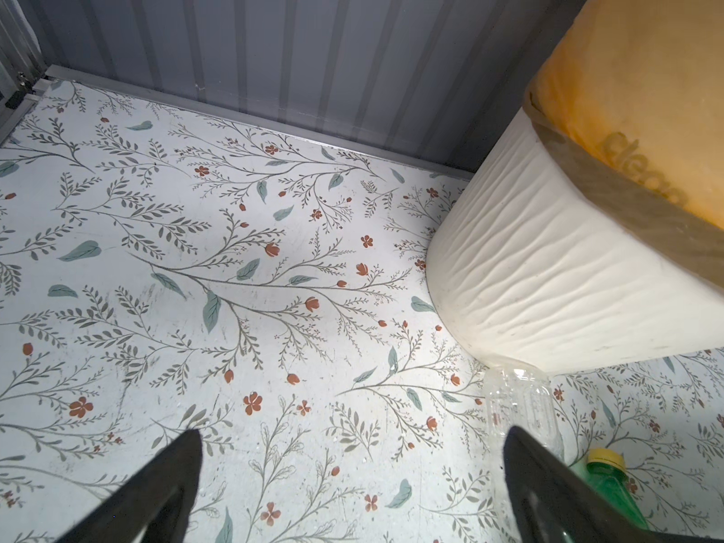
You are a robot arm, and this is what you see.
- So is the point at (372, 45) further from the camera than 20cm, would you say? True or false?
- true
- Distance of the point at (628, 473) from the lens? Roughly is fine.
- 35cm
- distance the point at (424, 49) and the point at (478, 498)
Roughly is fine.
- 47cm
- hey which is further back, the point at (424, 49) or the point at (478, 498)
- the point at (424, 49)
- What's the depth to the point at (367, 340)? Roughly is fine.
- 33cm
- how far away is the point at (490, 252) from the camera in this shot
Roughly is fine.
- 27cm
